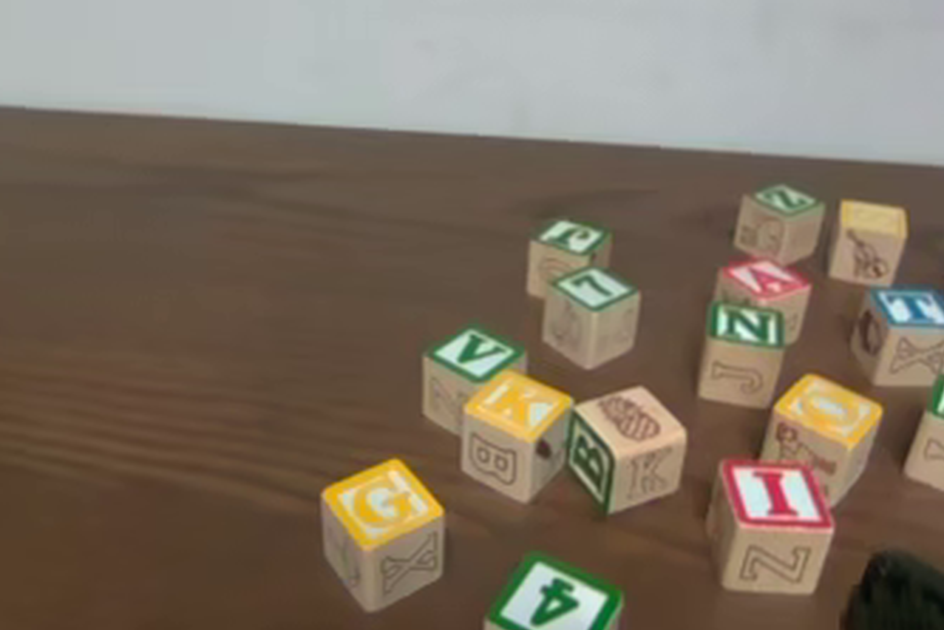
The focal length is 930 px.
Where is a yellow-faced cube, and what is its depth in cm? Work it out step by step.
Location: (378, 506)
Endpoints: (354, 474), (412, 591)
Span in the image = √((412 - 354)² + (591 - 474)²) = 131 px
True span ≈ 4.1 cm
Distance = focal length × true span / span in the image = 930 × 4.1 / 131 = 29.1 cm
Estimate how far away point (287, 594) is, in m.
0.300
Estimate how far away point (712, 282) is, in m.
0.457
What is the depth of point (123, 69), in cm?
65.0
